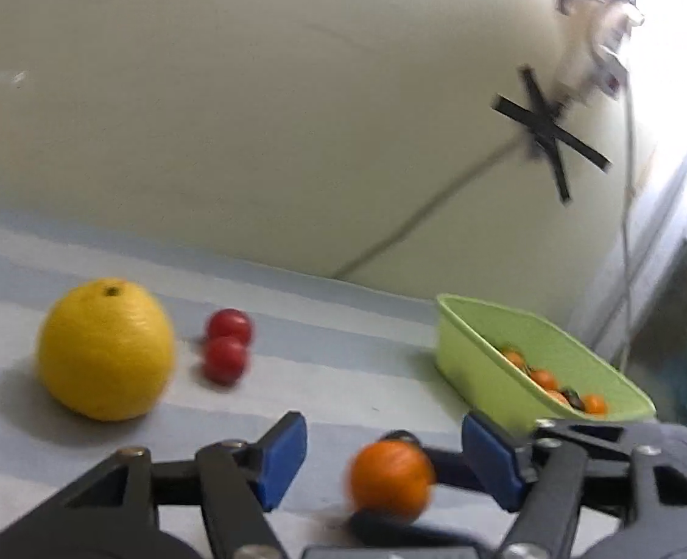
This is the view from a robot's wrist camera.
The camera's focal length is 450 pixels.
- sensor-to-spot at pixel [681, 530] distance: 4.9 cm
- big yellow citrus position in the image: [105, 350]
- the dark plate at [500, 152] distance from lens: Not visible
